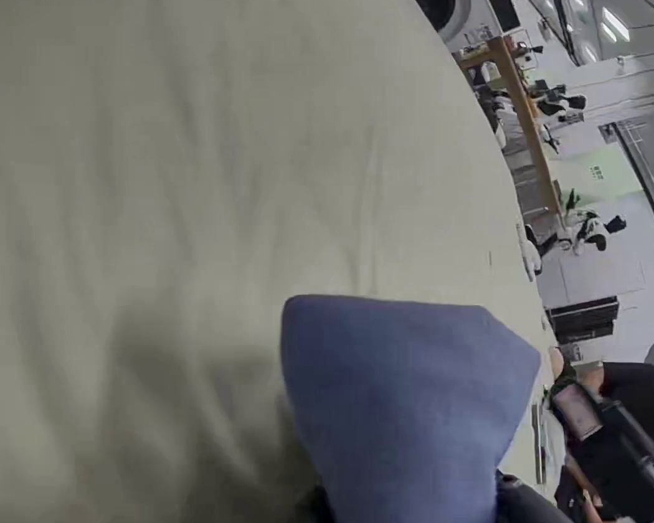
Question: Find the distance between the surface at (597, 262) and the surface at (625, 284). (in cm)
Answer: I get 59.3 cm.

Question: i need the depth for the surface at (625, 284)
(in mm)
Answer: About 3987 mm from the camera.

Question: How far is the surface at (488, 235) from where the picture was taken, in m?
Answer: About 0.533 m.

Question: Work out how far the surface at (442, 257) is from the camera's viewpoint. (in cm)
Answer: Roughly 32.3 cm from the viewpoint.

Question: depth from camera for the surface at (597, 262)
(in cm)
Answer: Its depth is about 422.1 cm.

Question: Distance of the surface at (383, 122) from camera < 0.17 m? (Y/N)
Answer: N

